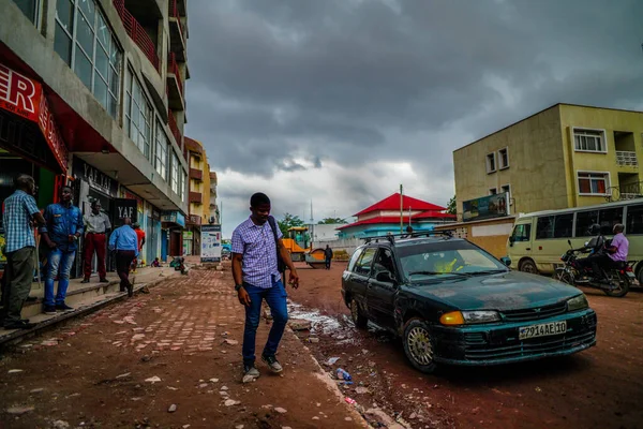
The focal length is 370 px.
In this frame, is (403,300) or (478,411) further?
(403,300)

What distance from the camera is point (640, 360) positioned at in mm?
4148

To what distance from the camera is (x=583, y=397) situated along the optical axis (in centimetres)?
323

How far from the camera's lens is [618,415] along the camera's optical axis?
287 cm

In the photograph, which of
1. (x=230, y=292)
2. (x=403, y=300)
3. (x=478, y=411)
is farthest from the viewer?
(x=230, y=292)

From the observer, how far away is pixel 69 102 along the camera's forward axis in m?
6.93

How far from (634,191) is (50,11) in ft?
106

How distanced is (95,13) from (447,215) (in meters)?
46.0

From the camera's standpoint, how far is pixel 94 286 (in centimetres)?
777

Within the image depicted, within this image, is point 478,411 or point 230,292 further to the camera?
point 230,292

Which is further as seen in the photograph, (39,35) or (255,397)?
(39,35)

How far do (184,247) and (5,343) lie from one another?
52968mm

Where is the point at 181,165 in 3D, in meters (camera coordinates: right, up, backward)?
(-9.77, 3.41, -26.17)

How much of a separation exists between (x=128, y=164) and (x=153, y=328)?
761cm

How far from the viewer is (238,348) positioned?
4.66 m

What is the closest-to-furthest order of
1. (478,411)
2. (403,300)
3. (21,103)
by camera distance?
(478,411) < (403,300) < (21,103)

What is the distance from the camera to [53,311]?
18.1ft

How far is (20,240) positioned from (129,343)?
5.76ft

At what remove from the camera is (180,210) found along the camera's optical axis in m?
25.8

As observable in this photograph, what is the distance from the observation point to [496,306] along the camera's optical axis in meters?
3.58

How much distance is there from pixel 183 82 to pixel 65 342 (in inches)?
1027

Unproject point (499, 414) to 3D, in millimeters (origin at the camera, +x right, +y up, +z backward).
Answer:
(1419, -1590, -2980)

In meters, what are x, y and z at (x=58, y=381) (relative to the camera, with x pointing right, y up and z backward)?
(-2.33, -1.48, -3.32)
